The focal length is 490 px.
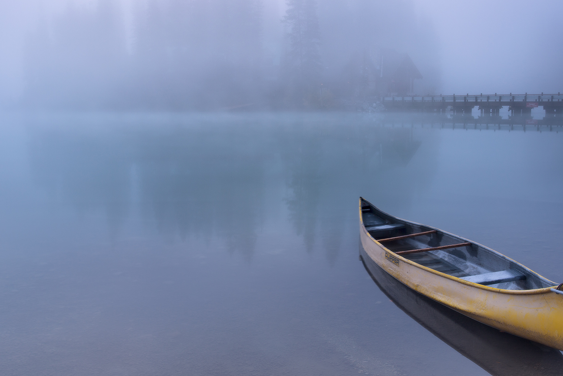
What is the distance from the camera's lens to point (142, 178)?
25115mm

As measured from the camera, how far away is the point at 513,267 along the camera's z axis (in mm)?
8950

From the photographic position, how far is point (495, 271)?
31.3ft

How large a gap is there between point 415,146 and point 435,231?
2810 centimetres

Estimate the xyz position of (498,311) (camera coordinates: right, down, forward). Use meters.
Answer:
(3.39, 1.92, 7.77)

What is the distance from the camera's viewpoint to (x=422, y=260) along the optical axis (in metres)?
10.9

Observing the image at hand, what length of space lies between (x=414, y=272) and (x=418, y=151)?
2775cm

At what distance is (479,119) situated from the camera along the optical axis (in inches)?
2839

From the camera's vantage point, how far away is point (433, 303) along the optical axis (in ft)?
31.3

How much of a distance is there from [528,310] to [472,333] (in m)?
1.42

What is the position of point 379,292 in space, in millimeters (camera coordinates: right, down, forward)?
(2046, 2178, 10367)

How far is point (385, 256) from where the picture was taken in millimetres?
10451

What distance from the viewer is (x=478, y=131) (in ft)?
177

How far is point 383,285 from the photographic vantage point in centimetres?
1067

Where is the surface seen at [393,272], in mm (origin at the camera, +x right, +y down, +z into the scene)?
(2308, 1738, 10233)

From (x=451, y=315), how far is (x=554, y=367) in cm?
194
